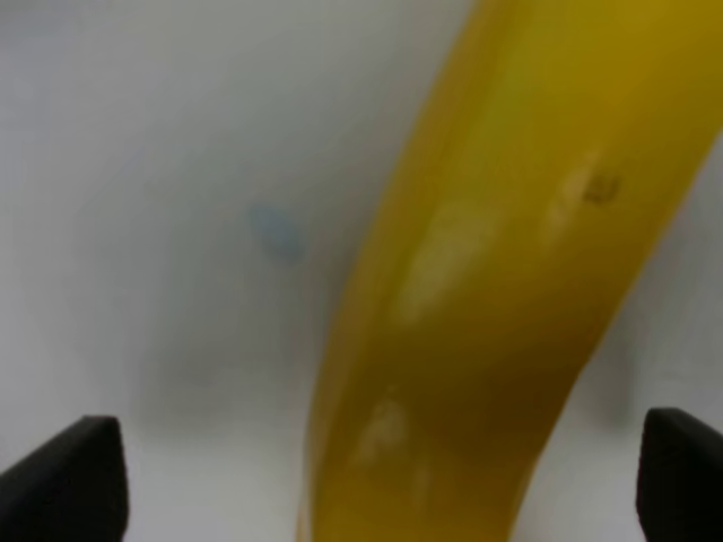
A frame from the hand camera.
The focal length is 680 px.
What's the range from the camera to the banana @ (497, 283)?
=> I'd say 10.2 cm.
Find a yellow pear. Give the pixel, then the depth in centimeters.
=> I don't see a yellow pear.
